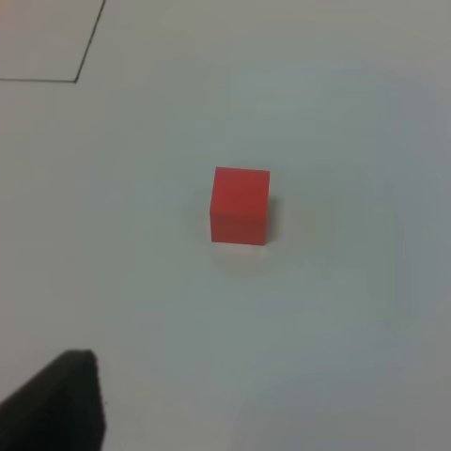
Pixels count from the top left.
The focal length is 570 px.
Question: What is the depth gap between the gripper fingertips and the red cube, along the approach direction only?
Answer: 10.7 inches

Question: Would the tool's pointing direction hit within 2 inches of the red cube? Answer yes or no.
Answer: No

